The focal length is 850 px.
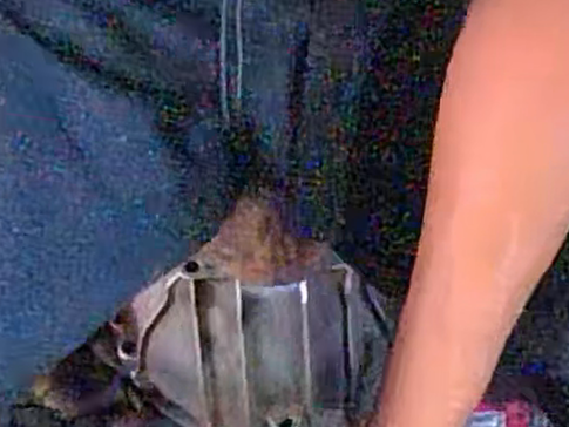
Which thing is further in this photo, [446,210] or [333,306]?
[333,306]

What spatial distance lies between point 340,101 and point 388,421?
0.583 feet

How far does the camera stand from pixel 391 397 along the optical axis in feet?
1.22

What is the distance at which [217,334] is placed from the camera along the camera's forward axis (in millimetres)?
727

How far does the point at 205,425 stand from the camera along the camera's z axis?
781 millimetres

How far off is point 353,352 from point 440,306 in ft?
1.30

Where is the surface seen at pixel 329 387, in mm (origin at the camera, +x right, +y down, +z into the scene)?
(39, 152, 744)

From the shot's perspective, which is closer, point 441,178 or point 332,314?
point 441,178

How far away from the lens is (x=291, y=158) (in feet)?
1.58

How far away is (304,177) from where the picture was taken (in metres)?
0.49

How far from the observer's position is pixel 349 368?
29.42 inches

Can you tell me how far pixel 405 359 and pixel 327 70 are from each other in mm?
166

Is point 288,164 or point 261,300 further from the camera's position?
point 261,300

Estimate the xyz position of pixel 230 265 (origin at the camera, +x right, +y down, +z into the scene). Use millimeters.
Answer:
(-43, 42, 688)

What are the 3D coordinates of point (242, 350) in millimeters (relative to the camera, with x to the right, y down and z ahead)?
(-36, 116, 725)

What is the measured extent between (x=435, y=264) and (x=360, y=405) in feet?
1.39

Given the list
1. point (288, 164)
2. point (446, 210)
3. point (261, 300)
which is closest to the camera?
point (446, 210)

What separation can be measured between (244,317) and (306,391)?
0.09 metres

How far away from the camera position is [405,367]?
1.207 ft

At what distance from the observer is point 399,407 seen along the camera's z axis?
1.201 ft

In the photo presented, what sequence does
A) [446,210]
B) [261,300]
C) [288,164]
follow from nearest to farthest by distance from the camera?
1. [446,210]
2. [288,164]
3. [261,300]

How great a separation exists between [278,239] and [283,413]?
18.1 centimetres

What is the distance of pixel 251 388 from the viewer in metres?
0.73
